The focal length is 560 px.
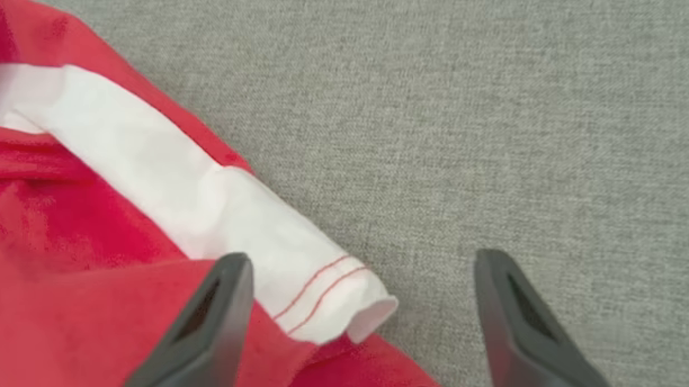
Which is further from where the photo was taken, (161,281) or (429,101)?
(429,101)

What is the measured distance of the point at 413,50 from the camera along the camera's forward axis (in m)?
0.189

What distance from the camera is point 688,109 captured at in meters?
0.156

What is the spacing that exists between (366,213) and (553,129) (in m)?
0.059

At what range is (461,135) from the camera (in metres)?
0.170

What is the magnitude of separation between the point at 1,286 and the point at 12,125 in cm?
6.9

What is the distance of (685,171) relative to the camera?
0.149 metres

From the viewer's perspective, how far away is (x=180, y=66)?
21.5cm

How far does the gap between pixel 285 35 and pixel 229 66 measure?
0.078ft

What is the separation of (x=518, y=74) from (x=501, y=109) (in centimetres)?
1.3

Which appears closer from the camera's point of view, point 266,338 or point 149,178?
point 266,338

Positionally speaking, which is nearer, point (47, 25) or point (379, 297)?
point (379, 297)

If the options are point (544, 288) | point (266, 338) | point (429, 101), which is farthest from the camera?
point (429, 101)

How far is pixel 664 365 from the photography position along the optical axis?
0.431ft

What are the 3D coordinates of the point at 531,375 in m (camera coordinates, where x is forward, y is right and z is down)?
(0.078, 0.027, 0.026)

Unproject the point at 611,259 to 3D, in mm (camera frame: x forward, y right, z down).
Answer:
(144, 70, 17)

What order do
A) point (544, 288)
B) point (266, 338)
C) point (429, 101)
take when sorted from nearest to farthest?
point (266, 338), point (544, 288), point (429, 101)

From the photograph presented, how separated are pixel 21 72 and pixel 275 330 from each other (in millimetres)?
139

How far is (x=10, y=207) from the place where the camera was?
0.543 ft

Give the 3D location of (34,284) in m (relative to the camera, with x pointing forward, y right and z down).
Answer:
(0.139, -0.079, 0.023)

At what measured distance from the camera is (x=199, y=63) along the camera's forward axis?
0.213 meters

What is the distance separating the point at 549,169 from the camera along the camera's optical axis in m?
0.159
